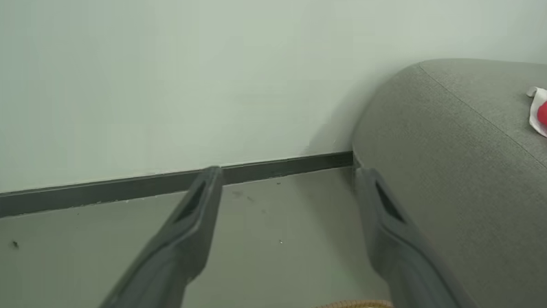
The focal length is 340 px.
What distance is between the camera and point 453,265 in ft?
1.631

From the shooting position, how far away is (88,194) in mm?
593

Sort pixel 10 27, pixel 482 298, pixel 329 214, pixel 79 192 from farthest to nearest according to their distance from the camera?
pixel 329 214 > pixel 79 192 > pixel 482 298 > pixel 10 27

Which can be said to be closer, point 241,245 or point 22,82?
point 22,82

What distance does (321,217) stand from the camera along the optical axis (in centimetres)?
71.4

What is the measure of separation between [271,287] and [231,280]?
0.228 feet

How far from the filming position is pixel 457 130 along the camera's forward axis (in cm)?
49.5

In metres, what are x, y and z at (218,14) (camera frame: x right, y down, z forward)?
(-0.075, -0.192, 0.470)

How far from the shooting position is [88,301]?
1.590 feet

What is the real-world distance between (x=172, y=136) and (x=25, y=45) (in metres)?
0.238

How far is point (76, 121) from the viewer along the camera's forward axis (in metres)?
0.495

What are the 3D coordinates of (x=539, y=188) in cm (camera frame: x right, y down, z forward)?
(34.2, 4.3, 40.4)

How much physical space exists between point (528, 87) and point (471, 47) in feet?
0.703

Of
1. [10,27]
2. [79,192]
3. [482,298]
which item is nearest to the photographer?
[10,27]

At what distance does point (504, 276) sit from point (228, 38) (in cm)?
51.6

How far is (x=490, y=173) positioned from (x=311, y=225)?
350 millimetres

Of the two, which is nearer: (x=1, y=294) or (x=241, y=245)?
(x=1, y=294)

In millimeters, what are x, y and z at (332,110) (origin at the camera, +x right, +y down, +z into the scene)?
(124, -90, 693)

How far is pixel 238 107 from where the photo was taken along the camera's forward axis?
596mm

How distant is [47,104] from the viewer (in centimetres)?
46.2

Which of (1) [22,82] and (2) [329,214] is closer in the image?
(1) [22,82]

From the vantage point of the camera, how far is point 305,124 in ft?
2.273

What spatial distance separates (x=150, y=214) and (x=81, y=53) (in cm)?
30.6
